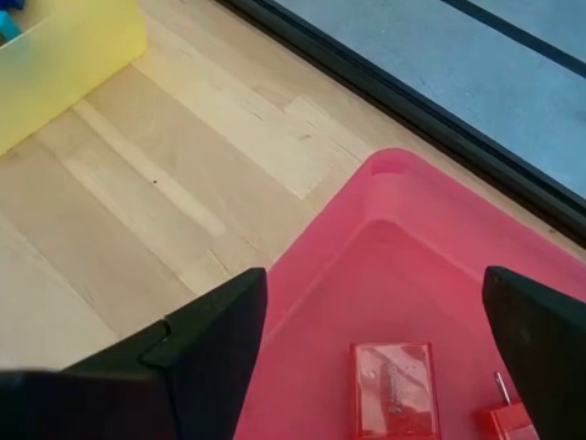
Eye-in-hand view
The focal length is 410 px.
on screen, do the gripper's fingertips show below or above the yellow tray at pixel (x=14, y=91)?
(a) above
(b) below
b
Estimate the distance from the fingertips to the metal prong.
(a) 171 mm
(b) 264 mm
a
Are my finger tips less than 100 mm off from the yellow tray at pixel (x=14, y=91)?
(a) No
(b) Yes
a
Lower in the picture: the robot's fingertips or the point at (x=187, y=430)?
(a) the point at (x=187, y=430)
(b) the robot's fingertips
a
